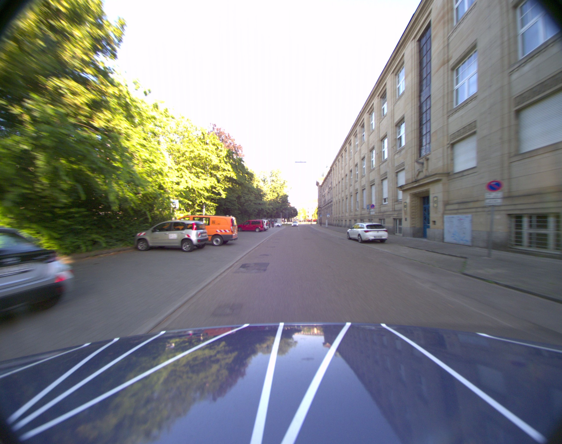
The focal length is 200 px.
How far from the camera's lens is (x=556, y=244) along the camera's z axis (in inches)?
263

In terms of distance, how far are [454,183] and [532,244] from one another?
194 inches

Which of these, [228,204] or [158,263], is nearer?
[158,263]

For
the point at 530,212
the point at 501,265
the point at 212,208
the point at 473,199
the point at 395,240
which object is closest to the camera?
the point at 501,265

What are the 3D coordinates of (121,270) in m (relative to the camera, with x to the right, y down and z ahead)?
(-5.36, 1.55, 6.60)

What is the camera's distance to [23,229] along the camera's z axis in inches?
246

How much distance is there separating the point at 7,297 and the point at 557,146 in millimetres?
14140

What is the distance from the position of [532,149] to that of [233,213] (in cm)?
2975

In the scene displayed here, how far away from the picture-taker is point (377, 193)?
2180 centimetres

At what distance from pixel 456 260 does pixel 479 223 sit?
3.11 m

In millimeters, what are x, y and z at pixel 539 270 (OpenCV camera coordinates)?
(7706, 1371, 5909)

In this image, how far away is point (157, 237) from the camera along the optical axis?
975cm

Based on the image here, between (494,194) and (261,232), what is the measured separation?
23.1 meters

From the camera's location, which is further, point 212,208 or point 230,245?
point 212,208

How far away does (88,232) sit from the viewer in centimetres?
873

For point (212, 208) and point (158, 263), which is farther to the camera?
point (212, 208)

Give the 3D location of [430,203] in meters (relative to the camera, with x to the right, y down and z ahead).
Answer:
(9.45, -1.35, 12.58)

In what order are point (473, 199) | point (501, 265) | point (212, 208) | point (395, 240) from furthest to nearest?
point (212, 208)
point (395, 240)
point (473, 199)
point (501, 265)

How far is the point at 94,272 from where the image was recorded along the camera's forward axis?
640 centimetres

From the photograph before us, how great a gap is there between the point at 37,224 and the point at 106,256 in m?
2.53

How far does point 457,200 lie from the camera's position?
35.6ft

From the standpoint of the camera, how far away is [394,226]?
1792 centimetres

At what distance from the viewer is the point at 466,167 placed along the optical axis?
34.4ft
